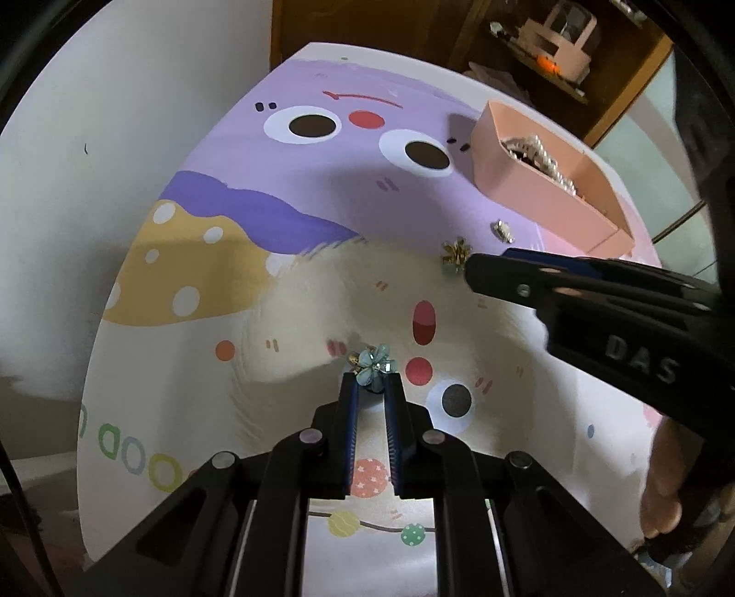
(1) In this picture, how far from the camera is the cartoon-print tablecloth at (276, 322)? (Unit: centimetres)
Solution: I'd estimate 13.7 centimetres.
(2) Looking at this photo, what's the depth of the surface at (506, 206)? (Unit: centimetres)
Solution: Estimated at 20.4 centimetres.
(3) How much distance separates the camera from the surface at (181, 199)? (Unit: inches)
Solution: The depth is 6.0 inches.
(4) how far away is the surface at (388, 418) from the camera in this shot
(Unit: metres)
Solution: The surface at (388, 418) sits about 0.094 metres away.
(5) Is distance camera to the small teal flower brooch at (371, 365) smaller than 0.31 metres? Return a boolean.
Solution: true
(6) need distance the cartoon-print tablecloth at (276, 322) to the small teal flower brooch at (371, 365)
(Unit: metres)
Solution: They're about 0.052 metres apart.
